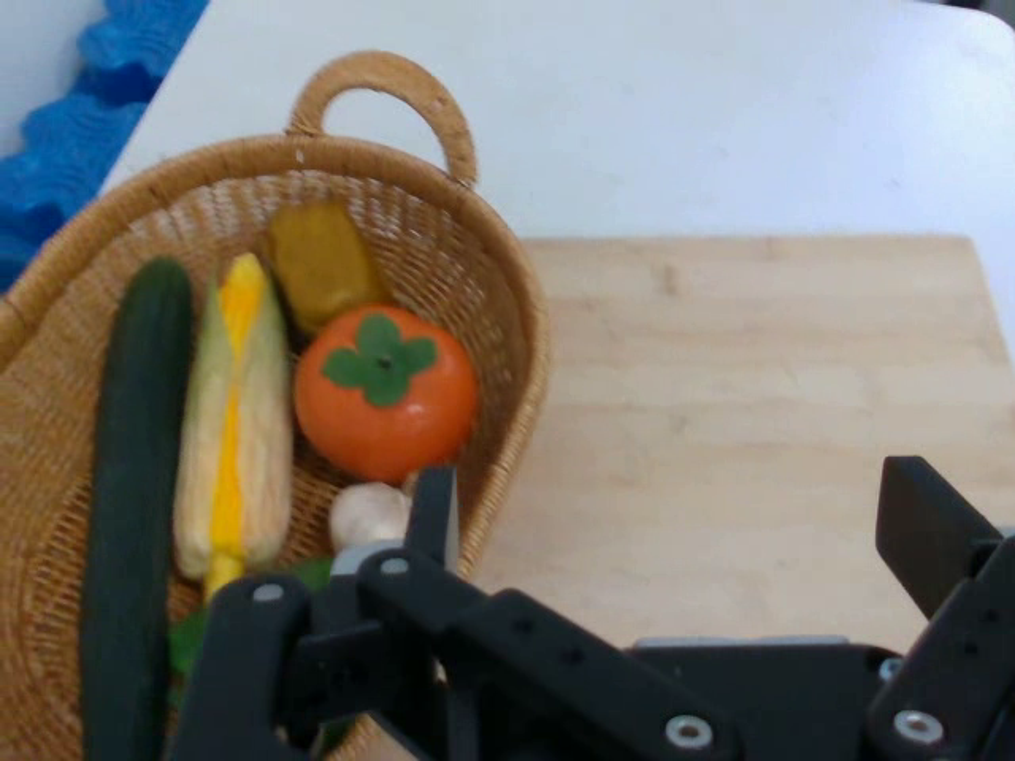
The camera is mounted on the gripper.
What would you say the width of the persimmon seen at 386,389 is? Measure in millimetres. ~89 millimetres.
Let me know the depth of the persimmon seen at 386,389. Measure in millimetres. ~455 millimetres.
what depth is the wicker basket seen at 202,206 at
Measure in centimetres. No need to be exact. ~55 centimetres.
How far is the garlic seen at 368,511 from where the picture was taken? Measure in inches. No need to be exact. ~18 inches.
